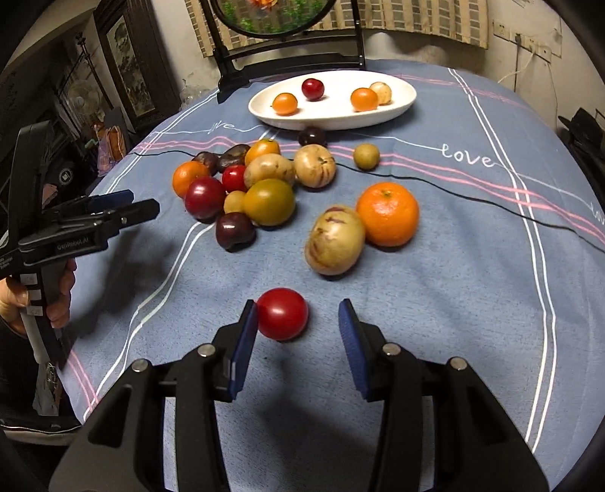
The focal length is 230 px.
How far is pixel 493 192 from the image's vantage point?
0.162 meters

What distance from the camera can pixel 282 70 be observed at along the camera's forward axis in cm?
44.0

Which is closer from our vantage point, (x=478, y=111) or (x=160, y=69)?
(x=478, y=111)

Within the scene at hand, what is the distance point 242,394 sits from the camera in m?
0.119

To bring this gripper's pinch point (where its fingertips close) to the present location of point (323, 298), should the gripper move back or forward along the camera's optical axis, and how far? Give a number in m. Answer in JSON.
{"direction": "forward", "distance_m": 0.020}

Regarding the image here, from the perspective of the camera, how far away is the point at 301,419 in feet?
0.346

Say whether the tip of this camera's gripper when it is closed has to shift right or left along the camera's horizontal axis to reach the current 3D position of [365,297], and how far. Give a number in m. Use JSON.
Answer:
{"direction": "right", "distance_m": 0.041}

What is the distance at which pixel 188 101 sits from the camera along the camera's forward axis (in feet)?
3.895

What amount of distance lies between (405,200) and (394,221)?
0.017 metres

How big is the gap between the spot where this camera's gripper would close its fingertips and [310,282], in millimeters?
32

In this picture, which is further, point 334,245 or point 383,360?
point 334,245

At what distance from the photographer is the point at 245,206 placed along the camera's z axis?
182 millimetres

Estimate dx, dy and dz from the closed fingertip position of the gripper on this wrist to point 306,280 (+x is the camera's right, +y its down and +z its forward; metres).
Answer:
(0.004, -0.014, 0.031)

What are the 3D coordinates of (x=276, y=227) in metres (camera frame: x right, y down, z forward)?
(-0.020, -0.017, 0.195)

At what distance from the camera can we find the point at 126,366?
135 millimetres

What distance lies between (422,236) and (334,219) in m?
0.078

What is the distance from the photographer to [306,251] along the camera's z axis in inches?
5.71

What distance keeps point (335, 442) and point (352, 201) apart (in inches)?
7.07

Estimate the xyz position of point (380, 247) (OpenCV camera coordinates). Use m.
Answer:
(0.059, 0.000, 0.162)

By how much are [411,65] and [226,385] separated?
690mm

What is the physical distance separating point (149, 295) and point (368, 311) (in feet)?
0.600

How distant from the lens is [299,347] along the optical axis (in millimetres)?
133

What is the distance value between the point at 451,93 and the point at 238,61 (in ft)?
4.100

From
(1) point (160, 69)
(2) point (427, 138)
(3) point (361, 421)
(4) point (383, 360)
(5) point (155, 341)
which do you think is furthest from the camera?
(1) point (160, 69)

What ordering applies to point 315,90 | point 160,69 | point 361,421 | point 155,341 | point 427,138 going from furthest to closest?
point 160,69, point 315,90, point 427,138, point 155,341, point 361,421

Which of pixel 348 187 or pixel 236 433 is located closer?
pixel 236 433

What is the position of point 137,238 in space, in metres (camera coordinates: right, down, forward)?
(-0.190, -0.010, 0.225)
